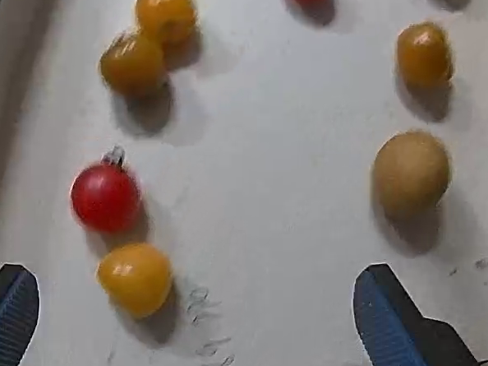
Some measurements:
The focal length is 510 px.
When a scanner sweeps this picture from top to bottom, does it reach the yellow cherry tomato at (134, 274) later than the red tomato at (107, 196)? yes
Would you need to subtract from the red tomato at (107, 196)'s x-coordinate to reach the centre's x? no
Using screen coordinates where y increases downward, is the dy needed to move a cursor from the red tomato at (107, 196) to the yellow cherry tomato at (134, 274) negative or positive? positive
